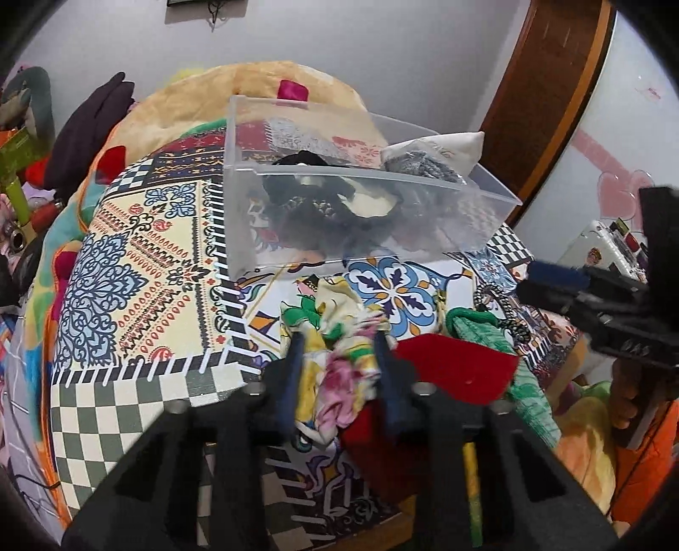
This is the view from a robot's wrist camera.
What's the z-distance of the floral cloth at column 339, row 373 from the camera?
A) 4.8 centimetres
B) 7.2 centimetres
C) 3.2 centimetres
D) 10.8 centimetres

D)

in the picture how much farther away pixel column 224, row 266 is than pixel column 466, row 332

2.4 centimetres

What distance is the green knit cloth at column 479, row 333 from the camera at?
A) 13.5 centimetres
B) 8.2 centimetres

A)

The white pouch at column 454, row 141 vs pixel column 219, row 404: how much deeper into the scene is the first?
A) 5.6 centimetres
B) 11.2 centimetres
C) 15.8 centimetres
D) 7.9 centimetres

C)

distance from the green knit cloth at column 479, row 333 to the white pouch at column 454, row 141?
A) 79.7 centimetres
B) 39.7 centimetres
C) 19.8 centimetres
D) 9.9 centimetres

C)

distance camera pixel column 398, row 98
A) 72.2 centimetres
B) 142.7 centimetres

B)

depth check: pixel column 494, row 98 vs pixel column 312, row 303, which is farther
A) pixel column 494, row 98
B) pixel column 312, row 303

A)

